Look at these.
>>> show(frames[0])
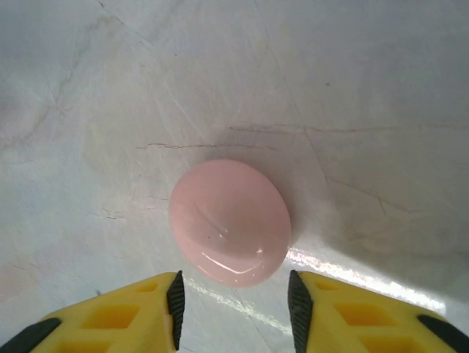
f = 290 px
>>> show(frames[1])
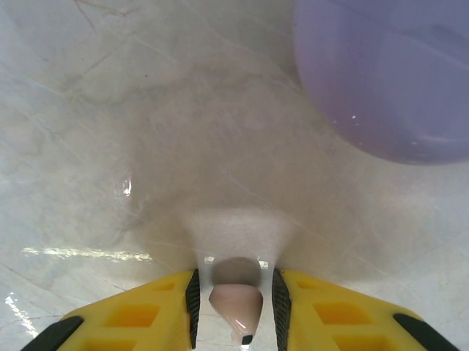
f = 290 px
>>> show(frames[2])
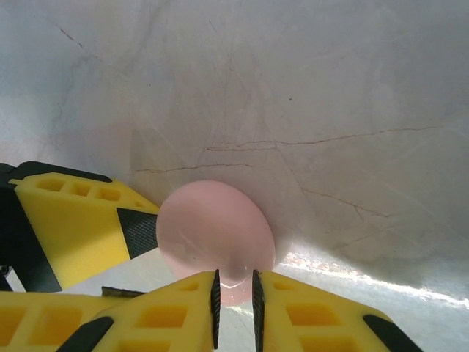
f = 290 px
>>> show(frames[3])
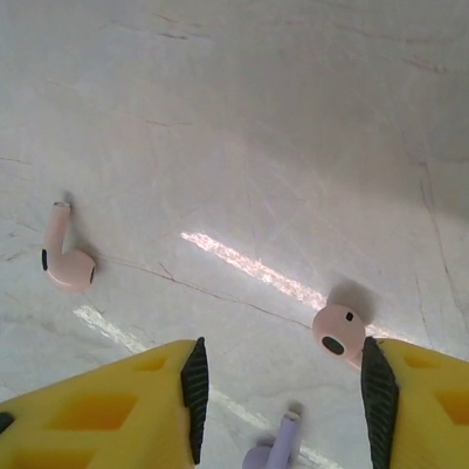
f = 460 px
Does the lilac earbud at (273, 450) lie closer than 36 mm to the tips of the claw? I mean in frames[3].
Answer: no
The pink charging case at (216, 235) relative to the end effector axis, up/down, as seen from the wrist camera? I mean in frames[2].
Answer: 10 mm up
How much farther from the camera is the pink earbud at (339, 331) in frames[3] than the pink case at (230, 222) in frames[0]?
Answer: 32 mm
